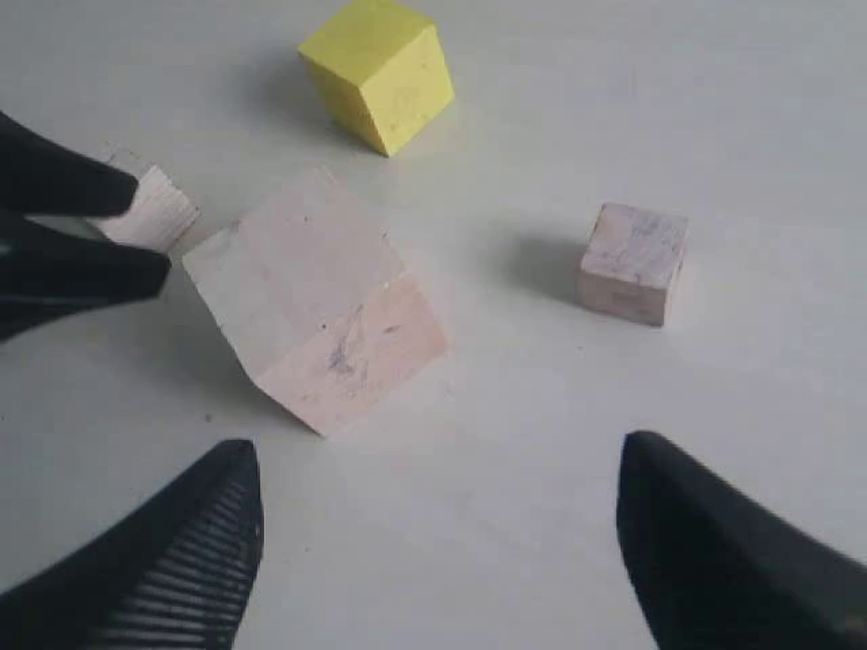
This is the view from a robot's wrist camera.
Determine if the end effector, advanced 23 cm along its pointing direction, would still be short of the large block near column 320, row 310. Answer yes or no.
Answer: no
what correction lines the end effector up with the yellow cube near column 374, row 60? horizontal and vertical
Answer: left 2.9 cm; up 6.8 cm
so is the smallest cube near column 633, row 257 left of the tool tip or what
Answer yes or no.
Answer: no
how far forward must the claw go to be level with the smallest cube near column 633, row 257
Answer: 18.0 cm
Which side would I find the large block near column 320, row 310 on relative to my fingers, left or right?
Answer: left
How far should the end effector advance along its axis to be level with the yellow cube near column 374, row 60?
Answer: 29.3 cm
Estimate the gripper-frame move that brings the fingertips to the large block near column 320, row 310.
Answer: left 4.5 cm; down 2.5 cm; forward 15.1 cm
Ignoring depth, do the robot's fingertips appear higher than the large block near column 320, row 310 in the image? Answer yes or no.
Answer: no
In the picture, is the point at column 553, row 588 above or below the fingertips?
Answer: below
